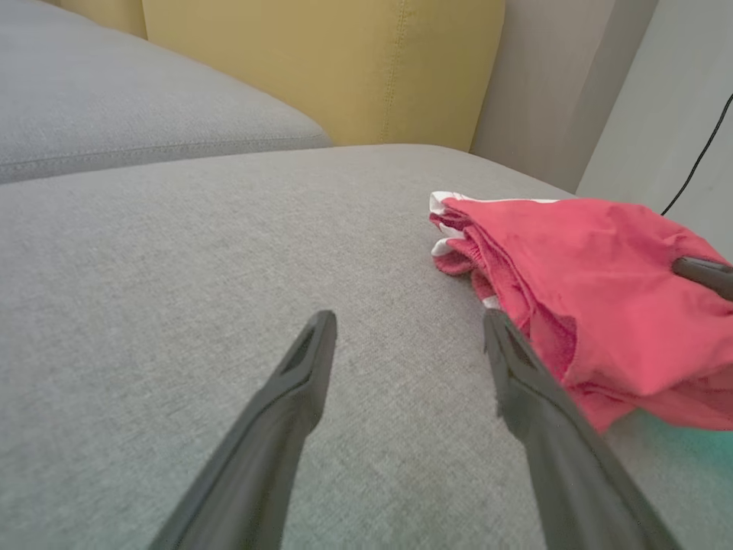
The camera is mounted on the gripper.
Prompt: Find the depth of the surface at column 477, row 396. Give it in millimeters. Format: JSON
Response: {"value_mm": 154}

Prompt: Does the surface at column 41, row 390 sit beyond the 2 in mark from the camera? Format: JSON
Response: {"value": true}

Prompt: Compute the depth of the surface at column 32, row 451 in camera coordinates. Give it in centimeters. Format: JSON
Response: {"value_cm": 11.2}

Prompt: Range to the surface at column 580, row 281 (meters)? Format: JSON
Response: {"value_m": 0.167}

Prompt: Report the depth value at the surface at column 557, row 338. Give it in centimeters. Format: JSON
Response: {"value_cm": 15.1}

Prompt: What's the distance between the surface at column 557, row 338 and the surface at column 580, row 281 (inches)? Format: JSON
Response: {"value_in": 1.4}

